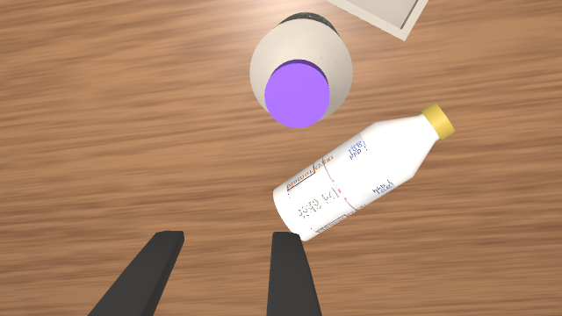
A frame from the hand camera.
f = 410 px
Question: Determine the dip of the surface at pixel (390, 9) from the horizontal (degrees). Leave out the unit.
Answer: 0

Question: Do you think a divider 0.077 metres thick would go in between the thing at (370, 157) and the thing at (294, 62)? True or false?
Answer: false

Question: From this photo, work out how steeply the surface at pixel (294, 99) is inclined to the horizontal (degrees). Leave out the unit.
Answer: 0

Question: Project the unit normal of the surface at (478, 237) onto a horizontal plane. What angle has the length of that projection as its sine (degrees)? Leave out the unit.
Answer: 0

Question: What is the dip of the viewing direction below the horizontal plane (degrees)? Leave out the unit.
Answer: 68

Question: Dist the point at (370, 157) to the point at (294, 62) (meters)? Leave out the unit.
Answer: 0.170

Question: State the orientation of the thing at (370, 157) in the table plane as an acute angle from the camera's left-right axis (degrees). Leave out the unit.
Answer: 37

